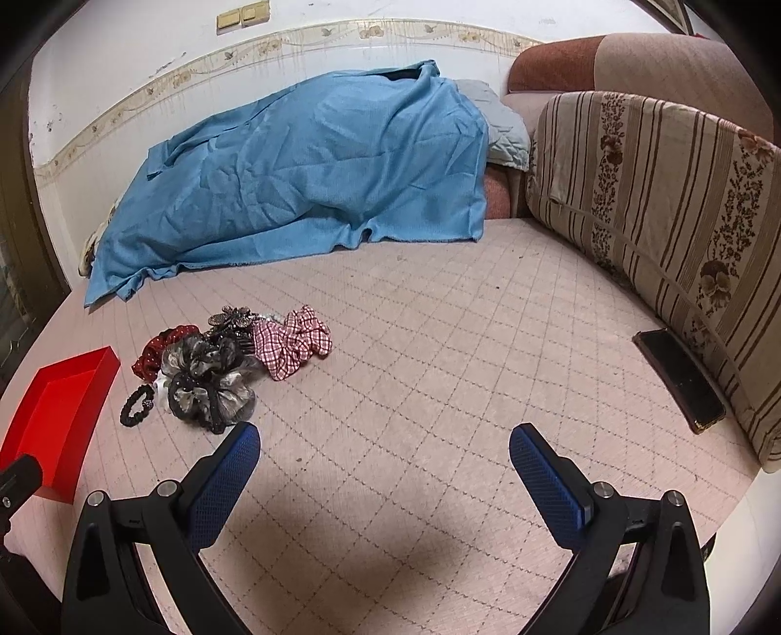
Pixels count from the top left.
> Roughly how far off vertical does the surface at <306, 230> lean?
approximately 46 deg
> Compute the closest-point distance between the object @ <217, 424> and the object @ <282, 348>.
approximately 6 cm
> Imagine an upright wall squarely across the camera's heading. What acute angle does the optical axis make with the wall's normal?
approximately 36 deg
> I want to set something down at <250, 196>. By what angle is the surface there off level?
approximately 81 deg
